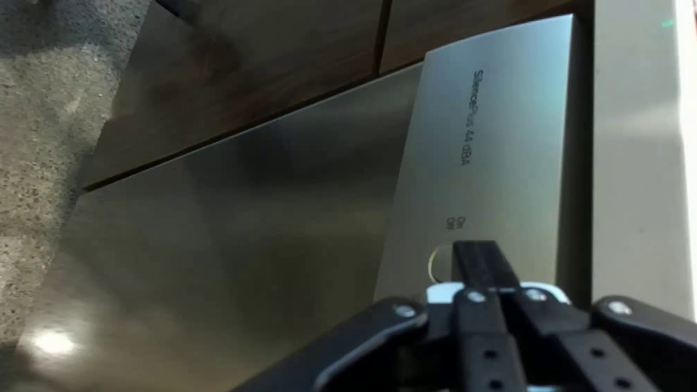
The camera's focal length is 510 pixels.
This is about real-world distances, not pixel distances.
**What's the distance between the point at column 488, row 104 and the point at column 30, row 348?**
About 70.8 centimetres apart.

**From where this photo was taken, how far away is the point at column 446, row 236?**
It's 24.5 centimetres away.

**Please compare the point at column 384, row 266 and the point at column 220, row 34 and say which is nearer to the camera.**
The point at column 384, row 266 sits closer.

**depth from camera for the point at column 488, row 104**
26.7 centimetres, roughly.

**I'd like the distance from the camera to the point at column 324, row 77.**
Depth: 41.7 centimetres.

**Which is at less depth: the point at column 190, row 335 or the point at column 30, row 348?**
the point at column 190, row 335

